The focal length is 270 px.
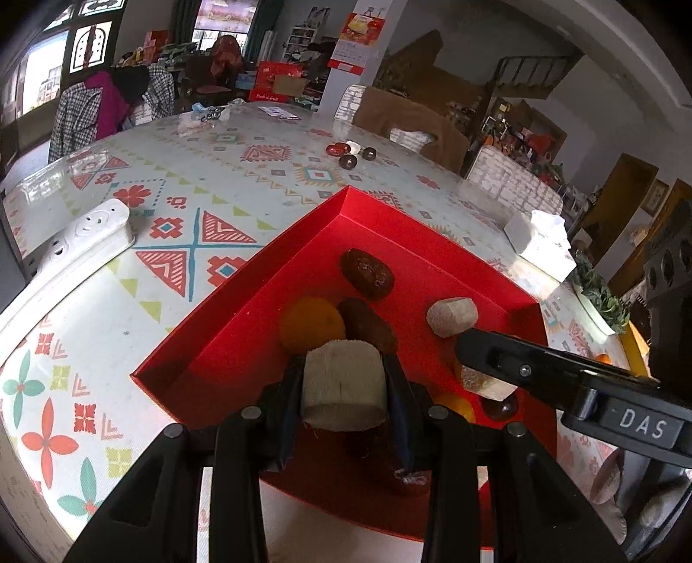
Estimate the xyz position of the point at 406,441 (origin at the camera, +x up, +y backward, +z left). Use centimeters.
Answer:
(-4.5, -6.9, -1.8)

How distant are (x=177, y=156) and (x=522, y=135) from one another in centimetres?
335.9

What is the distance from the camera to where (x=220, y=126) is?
38.8 cm

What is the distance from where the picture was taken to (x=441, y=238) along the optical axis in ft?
0.776

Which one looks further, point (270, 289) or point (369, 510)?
point (270, 289)

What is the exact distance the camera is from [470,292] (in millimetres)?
248

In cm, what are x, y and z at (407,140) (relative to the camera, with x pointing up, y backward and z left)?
(51.5, -78.4, -21.2)

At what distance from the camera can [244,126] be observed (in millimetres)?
412

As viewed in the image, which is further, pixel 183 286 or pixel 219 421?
pixel 183 286

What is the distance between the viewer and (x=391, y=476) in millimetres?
98

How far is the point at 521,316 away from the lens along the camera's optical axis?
241 mm

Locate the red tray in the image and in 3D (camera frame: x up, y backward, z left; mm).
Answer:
[242,303], at (-7, -155, 63)

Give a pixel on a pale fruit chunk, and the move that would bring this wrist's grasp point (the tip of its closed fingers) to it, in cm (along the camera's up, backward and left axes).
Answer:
(344, 388), offset (0.1, 4.0, 0.0)

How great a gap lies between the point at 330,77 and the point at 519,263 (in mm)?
2576

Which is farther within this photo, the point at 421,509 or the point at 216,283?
the point at 216,283

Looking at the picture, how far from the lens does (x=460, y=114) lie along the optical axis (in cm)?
273.7

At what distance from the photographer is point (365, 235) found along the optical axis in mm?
252

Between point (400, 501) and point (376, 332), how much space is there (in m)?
0.098

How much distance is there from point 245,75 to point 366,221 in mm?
3616
